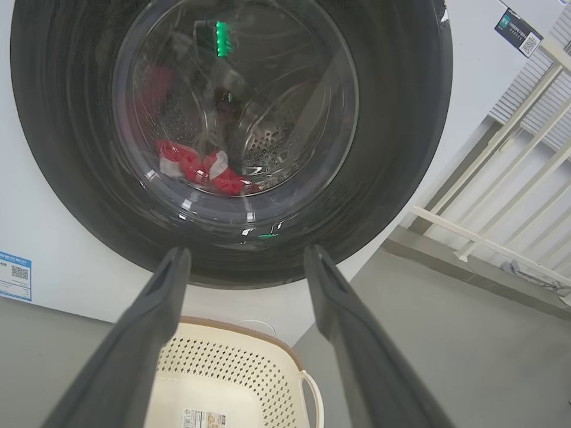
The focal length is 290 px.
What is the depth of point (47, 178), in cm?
35.9
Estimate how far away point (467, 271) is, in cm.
138.2
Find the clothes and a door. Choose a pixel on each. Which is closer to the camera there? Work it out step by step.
Clothes: pixel (198, 166), depth: about 47.9 cm
Door: pixel (62, 149), depth: about 34.0 cm
Comparison: 34.0 < 47.9
Closer to the camera: door
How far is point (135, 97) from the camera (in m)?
0.389
